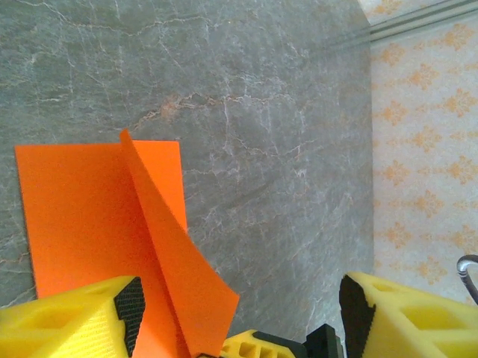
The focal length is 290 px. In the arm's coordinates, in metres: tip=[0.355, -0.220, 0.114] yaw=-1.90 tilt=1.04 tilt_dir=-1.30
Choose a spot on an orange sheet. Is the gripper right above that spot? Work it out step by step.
Orange sheet: pixel (105, 212)
Going straight down, the gripper lands at: (85, 254)
Gap right in the image ≈ 0.011 m
Gap up in the image ≈ 0.022 m
Image right, in the arm's axes = (cos(yaw), sin(yaw)) = (cos(-1.90), sin(-1.90)) = (-0.323, -0.946)
Image up, in the arm's axes = (-sin(yaw), cos(yaw)) = (0.946, -0.323)
Move = gap right · image right + gap up · image up = 0.011 · (-0.323, -0.946) + 0.022 · (0.946, -0.323) = (0.017, -0.018) m
Target = tip + move = (0.355, -0.220) + (0.017, -0.018) = (0.372, -0.238) m
Distance to move = √(0.017² + (-0.018)²) = 0.025 m
Lined up (within 0.02 m)? 0.025 ≥ 0.02, so no
